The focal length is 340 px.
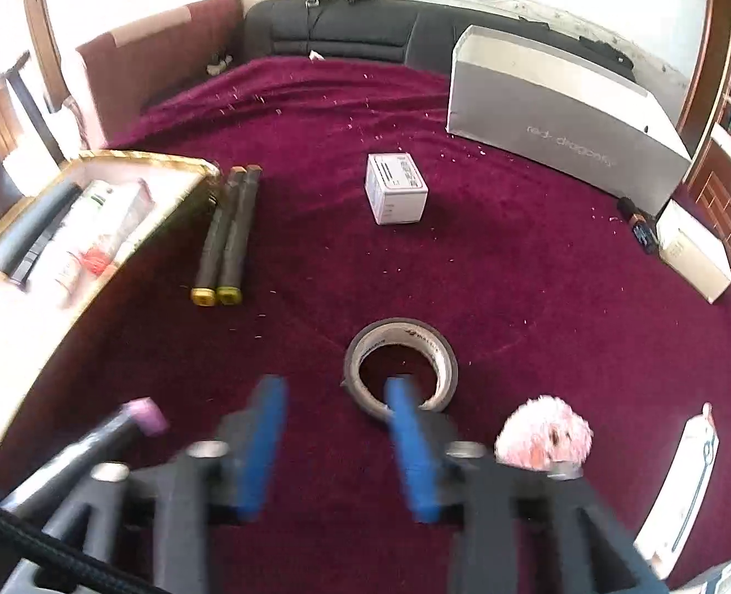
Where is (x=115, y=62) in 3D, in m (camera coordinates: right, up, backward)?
(-0.903, 0.894, -0.778)

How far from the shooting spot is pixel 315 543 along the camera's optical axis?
0.13 m

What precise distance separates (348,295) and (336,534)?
0.14m

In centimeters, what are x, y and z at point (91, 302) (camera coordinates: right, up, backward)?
(-15.9, -0.3, -15.1)

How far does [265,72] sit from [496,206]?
498 mm

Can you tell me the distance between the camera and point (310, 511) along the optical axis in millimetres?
137

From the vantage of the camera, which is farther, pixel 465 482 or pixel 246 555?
pixel 246 555

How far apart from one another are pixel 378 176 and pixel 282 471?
20.0cm

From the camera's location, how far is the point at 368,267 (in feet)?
0.75

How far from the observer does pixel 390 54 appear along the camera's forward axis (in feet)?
3.64

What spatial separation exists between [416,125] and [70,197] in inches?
16.37

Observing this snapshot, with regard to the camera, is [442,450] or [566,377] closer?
[442,450]

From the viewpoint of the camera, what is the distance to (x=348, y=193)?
27.7 cm

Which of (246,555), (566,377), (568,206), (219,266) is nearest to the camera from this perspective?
(246,555)

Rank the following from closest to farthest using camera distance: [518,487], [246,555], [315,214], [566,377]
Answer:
1. [518,487]
2. [246,555]
3. [566,377]
4. [315,214]

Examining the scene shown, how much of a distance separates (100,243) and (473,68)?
36.9 centimetres

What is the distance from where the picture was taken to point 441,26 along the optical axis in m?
1.00

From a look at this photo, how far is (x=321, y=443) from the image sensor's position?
0.520ft

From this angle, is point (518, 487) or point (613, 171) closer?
point (518, 487)

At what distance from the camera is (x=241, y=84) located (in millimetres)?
470

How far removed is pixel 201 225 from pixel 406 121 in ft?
0.88

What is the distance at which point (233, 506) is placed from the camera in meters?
0.06

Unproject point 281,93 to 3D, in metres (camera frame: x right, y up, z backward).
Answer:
(-0.113, 0.290, -0.409)
